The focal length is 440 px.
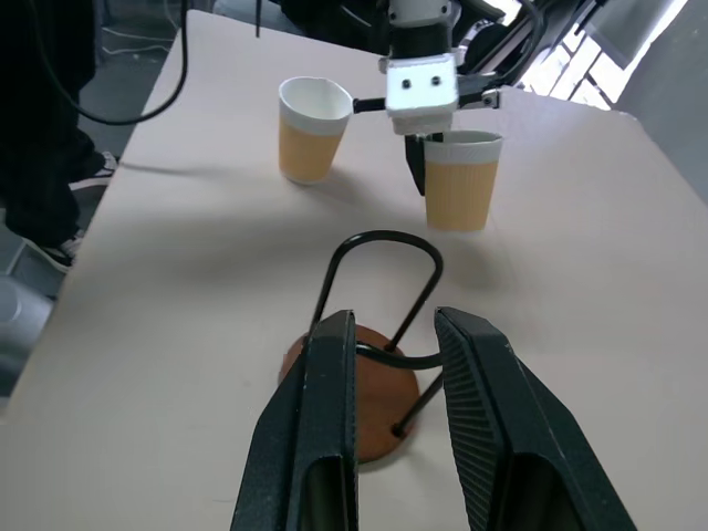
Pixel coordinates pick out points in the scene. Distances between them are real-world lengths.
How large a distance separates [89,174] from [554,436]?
4.573 ft

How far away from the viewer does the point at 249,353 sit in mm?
311

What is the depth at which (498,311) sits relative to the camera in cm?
40.3

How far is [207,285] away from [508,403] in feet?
0.988

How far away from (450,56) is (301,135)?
146 millimetres

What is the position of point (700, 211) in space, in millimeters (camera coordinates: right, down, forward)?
(539, -83, 657)

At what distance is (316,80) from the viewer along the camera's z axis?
409 millimetres

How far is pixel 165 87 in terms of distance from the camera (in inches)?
18.45

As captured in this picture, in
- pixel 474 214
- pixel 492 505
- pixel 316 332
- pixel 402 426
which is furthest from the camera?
pixel 474 214

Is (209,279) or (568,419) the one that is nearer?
(568,419)

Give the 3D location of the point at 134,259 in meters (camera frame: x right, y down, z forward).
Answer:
(-0.165, -0.005, 0.335)

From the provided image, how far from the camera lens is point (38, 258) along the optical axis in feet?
3.482

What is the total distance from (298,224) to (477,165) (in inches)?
6.55

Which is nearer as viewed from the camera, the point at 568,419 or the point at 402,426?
the point at 568,419

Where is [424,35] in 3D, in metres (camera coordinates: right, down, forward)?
(0.052, -0.157, 0.293)

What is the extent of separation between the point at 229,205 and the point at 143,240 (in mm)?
83

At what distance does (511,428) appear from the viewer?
0.208 feet

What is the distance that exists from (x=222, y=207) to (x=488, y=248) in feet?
0.886

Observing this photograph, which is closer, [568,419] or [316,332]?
[568,419]

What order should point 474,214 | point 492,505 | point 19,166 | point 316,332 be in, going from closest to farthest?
point 492,505 → point 316,332 → point 474,214 → point 19,166

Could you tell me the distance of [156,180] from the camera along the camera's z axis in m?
0.389

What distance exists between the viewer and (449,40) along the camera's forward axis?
299 mm

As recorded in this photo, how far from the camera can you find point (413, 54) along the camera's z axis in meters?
0.297
